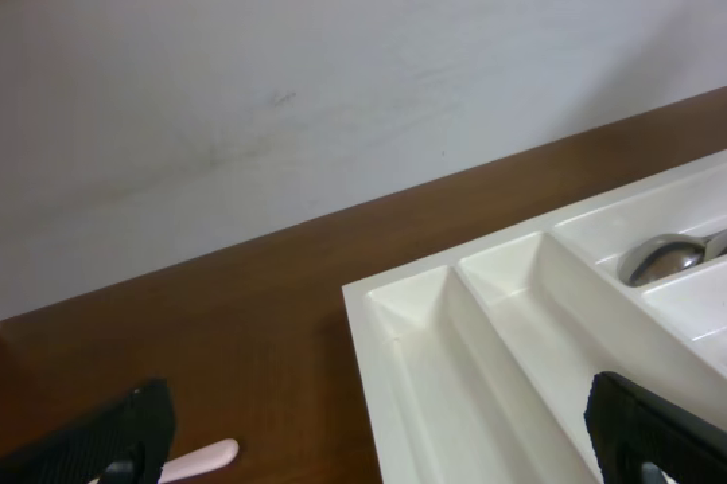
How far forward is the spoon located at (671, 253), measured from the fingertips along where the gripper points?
About 23.6 cm.
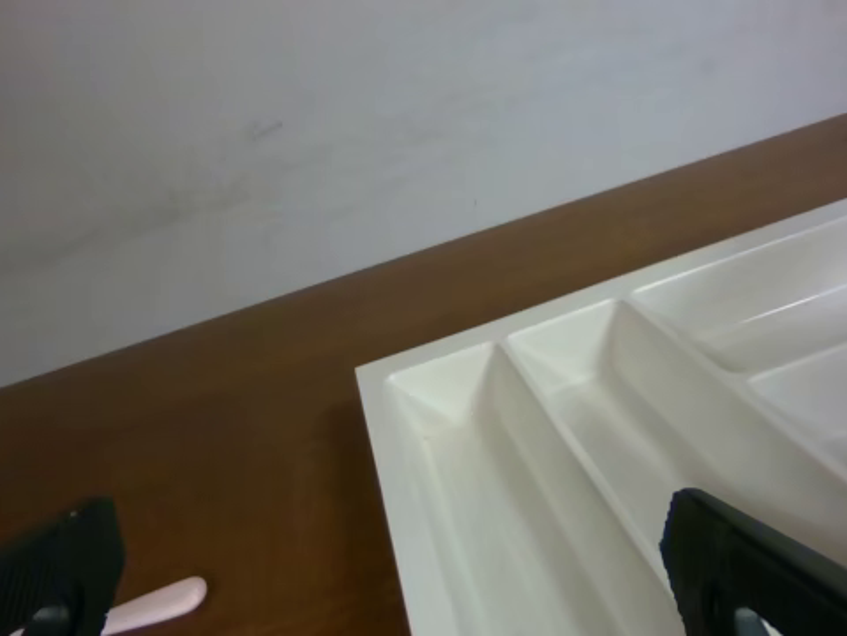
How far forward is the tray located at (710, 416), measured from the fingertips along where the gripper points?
About 16.4 cm.
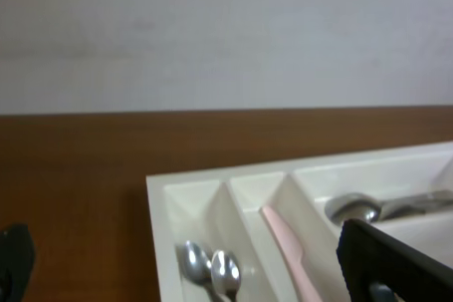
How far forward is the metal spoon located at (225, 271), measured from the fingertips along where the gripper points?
About 14.2 cm.
